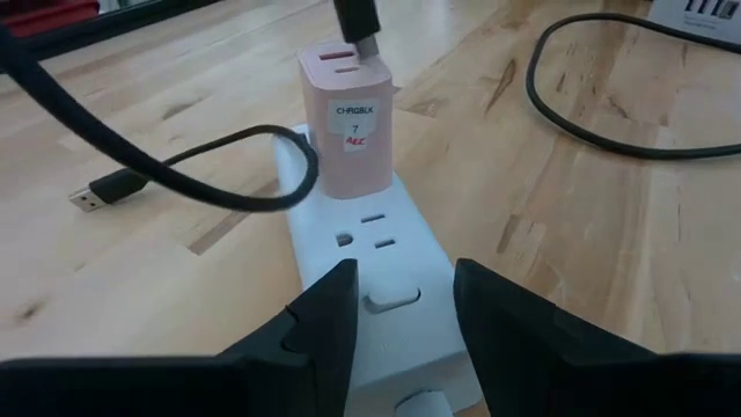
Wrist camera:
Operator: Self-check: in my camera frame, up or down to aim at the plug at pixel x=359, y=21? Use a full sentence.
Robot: To aim directly at the plug at pixel x=359, y=21, the end effector must shift, in its own camera frame, up.
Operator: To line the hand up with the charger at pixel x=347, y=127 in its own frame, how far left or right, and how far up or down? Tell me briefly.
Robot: You'd move 1.9 cm left and 3.9 cm up.
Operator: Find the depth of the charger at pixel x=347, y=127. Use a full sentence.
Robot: Measured from the camera, the charger at pixel x=347, y=127 is 12.4 cm away.
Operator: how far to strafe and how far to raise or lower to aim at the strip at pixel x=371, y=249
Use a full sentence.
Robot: Lining up the fingers on the strip at pixel x=371, y=249 means moving them 1.1 cm left and 0.2 cm up.
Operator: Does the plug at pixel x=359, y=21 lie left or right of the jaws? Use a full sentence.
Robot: To bring the tool in line with the plug at pixel x=359, y=21, nudge it left.
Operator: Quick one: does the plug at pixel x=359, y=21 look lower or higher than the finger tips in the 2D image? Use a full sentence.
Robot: In the 2D image, the plug at pixel x=359, y=21 appears higher than the finger tips.
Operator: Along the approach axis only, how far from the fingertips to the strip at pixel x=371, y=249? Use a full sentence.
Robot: The along-axis distance from the fingertips to the strip at pixel x=371, y=249 works out to 1.4 cm.
